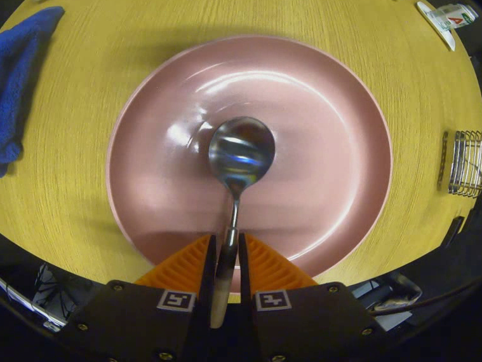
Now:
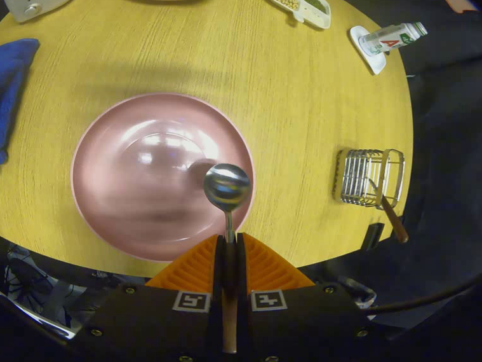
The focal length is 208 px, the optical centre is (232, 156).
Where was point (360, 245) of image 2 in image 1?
[441, 241]
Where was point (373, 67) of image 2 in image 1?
[448, 43]
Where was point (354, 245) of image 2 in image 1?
[437, 242]
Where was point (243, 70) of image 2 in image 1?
[345, 27]
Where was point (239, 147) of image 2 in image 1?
[367, 120]
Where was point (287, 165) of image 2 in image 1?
[407, 149]
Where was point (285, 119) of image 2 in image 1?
[400, 90]
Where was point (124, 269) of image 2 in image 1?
hidden
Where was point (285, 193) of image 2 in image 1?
[403, 185]
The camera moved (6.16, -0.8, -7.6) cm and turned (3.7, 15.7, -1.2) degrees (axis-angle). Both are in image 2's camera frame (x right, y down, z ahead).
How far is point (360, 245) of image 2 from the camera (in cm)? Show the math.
Match in image 1: (441, 241)
Lens distortion: too large to triangulate
Depth ≈ 39.0 cm
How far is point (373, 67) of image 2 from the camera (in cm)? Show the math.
Match in image 1: (448, 43)
Lens distortion: too large to triangulate
Depth ≈ 38.8 cm
